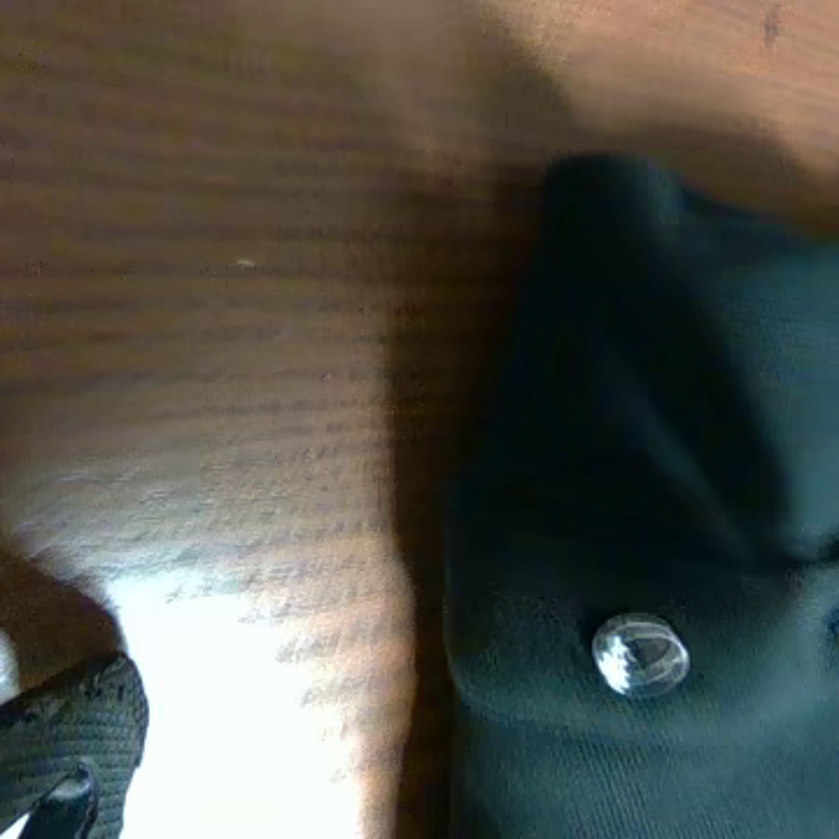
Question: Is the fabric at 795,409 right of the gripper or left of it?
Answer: right

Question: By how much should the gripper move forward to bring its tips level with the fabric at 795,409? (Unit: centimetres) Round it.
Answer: 3 cm

